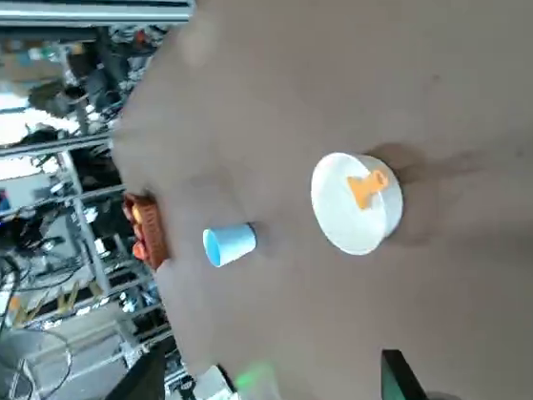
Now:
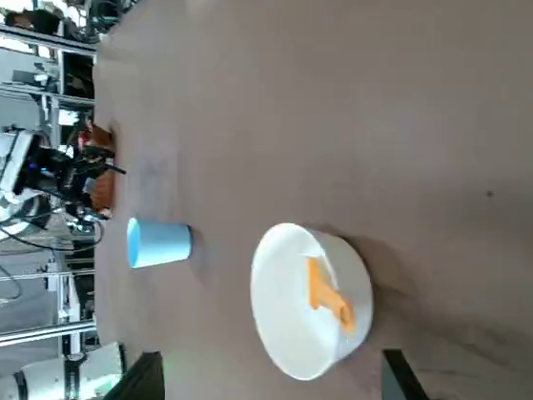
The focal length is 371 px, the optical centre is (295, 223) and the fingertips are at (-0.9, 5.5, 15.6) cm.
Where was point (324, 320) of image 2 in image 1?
[372, 215]
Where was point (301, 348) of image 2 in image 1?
[359, 235]
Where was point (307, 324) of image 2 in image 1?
[360, 222]
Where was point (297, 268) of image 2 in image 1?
[342, 189]
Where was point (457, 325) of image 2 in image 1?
[452, 163]
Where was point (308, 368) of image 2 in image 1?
[369, 241]
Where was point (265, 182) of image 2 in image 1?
[298, 150]
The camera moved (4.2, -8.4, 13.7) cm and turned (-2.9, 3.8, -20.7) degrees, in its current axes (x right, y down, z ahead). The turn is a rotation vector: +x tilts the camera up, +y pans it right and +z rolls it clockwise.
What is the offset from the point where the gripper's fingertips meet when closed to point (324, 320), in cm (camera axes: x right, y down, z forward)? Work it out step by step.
In image 1: (372, 215)
Lens distortion: small
Corrected for the turn = (372, 215) rotated by (2.9, -3.8, 20.7) degrees = (348, 220)
Shift in y = 220 - 320 = -100 px
Pixels from centre = 220 - 223 = -3 px
Depth = (focal length * move down - pixels from centre * move ahead) / shift = (371 * (-8.4) - (-3) * 13.7) / (-100) = (-3116.4 - (-41.1)) / (-100) = -3075.3 / (-100) = 30.8 cm
Right of the camera = (x - centre x) * depth / focal length = (324 - 295) * 30.8 / 371 = 2.4 cm
Down from the camera = (y - centre y) * depth / focal length = (320 - 223) * 30.8 / 371 = 8.1 cm
From the fingertips = (right, down, depth) - fingertips = (2.4, 8.1, 30.8) - (-0.9, 5.5, 15.6) = (3.3, 2.6, 15.2) cm
Between the fingers? no
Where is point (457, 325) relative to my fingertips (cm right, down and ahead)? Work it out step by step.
In image 1: (452, 163)
Lens distortion: small
Corrected for the turn = (452, 163) rotated by (2.9, -3.8, 20.7) degrees = (439, 200)
Shift in y = 200 - 325 = -125 px
Pixels from centre = 200 - 223 = -23 px
Depth = (focal length * move down - pixels from centre * move ahead) / shift = (371 * (-8.4) - (-23) * 13.7) / (-125) = (-3116.4 - (-315.1)) / (-125) = -2801.3 / (-125) = 22.4 cm
Right of the camera = (x - centre x) * depth / focal length = (457 - 295) * 22.4 / 371 = 9.8 cm
Down from the camera = (y - centre y) * depth / focal length = (325 - 223) * 22.4 / 371 = 6.2 cm
From the fingertips = (right, down, depth) - fingertips = (9.8, 6.2, 22.4) - (-0.9, 5.5, 15.6) = (10.7, 0.7, 6.8) cm
Between the fingers? no
